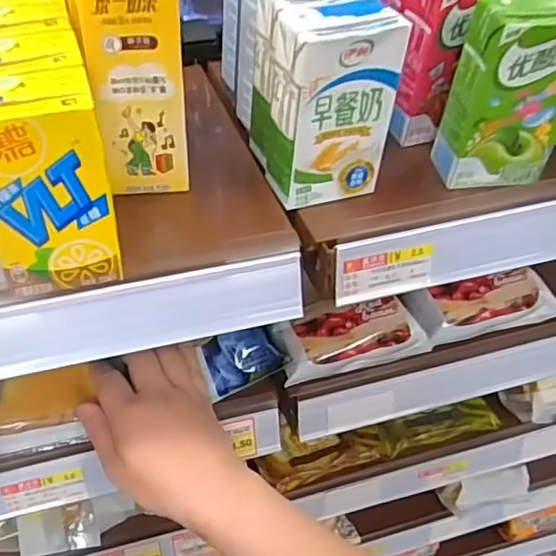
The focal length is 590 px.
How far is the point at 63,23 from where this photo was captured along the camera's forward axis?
1.111ft

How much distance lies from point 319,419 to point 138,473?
18.1 cm

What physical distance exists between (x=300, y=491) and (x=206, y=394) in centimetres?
24.1

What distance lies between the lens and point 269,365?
499mm

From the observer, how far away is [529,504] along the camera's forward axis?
939 millimetres

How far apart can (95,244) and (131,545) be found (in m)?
0.41

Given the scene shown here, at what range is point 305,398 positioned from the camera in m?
0.51

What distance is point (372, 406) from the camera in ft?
1.76

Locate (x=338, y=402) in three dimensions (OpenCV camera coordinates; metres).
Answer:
(0.052, 0.112, 0.519)

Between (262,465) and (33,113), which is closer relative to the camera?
(33,113)

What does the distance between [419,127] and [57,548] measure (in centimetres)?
51.6

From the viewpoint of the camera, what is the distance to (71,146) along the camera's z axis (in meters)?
0.28

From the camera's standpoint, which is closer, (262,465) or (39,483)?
(39,483)

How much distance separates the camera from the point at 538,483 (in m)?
0.93

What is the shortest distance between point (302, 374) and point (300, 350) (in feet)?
0.07

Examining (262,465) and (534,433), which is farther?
(534,433)

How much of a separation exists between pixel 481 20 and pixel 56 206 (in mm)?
272

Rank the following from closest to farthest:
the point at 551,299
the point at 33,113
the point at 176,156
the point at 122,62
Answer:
1. the point at 33,113
2. the point at 122,62
3. the point at 176,156
4. the point at 551,299

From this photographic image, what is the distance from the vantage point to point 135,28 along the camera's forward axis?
0.34 metres

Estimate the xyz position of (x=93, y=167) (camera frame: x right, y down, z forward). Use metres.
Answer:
(-0.092, -0.053, 0.297)

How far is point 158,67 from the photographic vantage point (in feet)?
1.18

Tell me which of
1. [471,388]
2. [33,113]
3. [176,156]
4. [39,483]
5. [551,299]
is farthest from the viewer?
[471,388]

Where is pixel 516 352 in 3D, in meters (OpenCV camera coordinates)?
(0.275, 0.093, 0.719)
